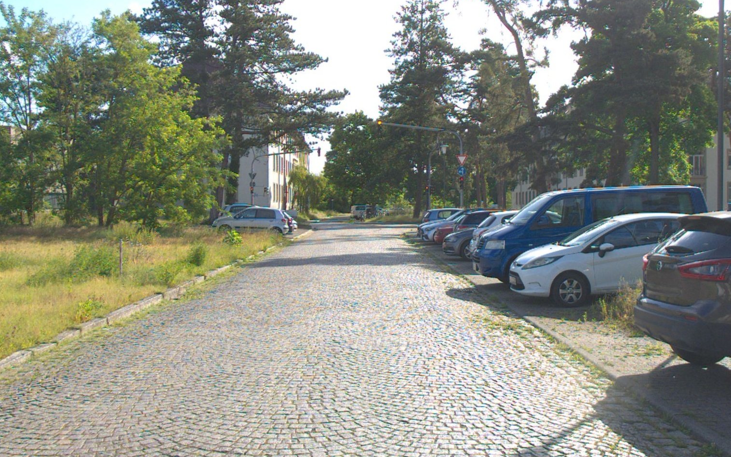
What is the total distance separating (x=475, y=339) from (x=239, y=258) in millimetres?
14740

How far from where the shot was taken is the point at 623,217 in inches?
534

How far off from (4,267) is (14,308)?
6622mm

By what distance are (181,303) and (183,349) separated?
5142mm

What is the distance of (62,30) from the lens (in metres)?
37.8

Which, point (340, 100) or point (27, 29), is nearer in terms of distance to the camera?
point (27, 29)

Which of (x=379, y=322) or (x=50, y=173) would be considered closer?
(x=379, y=322)

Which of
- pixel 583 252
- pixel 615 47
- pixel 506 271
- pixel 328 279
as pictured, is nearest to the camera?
pixel 583 252

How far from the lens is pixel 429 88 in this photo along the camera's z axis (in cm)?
7735

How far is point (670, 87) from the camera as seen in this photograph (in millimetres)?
37113

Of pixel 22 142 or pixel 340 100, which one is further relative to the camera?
pixel 340 100

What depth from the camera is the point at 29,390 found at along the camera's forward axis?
6.85 m

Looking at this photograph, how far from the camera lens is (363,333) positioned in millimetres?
9599

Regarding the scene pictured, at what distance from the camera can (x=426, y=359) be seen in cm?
798

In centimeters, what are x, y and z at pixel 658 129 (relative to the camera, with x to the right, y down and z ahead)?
(1921, -614, 5058)

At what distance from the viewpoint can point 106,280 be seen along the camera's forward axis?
14.7 m

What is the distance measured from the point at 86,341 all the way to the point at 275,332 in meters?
2.35

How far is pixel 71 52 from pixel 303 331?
29935 mm

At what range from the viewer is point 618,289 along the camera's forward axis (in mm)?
12968

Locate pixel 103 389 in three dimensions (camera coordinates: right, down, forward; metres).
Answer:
(-2.27, 1.33, 6.83)

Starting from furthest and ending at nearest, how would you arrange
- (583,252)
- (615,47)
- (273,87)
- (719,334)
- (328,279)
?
(273,87)
(615,47)
(328,279)
(583,252)
(719,334)

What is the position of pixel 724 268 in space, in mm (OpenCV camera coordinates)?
(3117, 330, 6725)

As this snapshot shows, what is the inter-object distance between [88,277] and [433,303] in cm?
632
